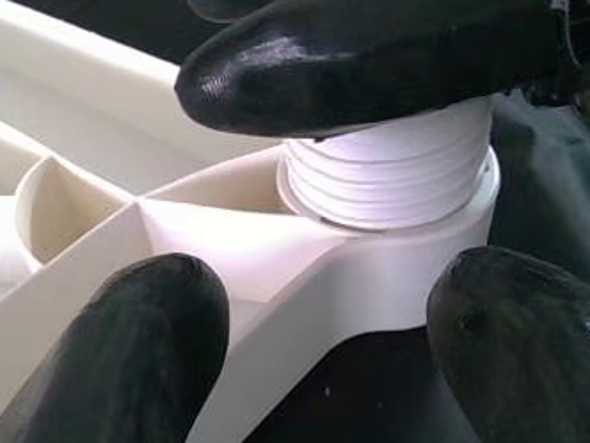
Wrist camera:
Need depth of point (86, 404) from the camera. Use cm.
About 6 cm.

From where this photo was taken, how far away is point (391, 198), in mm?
The camera is 140 mm from point (391, 198).

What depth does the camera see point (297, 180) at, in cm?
It's 14 cm away.

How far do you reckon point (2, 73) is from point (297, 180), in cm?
The distance is about 16 cm.

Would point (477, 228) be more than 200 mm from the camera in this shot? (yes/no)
no

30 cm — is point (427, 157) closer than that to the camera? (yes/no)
yes

